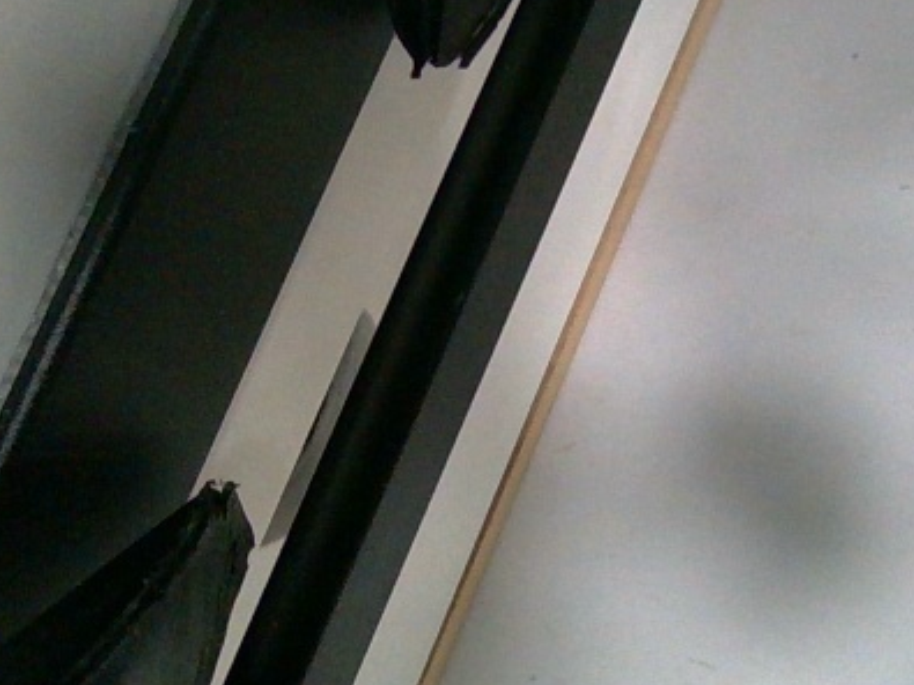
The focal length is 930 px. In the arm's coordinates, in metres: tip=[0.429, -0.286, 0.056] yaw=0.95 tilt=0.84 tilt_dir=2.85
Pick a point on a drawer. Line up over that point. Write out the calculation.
Drawer: pixel (35, 33)
Spot straight below the gripper: (732, 529)
Error right in the image ≈ -0.035 m
Error up in the image ≈ 0.034 m
Image right, in the arm's axes = (cos(yaw), sin(yaw)) = (cos(0.95), sin(0.95)) = (0.582, 0.813)
Image up, in the arm's axes = (-sin(yaw), cos(yaw)) = (-0.813, 0.582)
Move = error right × image right + error up × image up = -0.035 × (0.582, 0.813) + 0.034 × (-0.813, 0.582) = (-0.048, -0.009) m
Goal = tip + move = (0.429, -0.286) + (-0.048, -0.009) = (0.381, -0.295) m
Distance to move = √((-0.048)² + (-0.009)²) = 0.049 m
Lined up to begin with (within 0.02 m)? 0.049 ≥ 0.02, so no
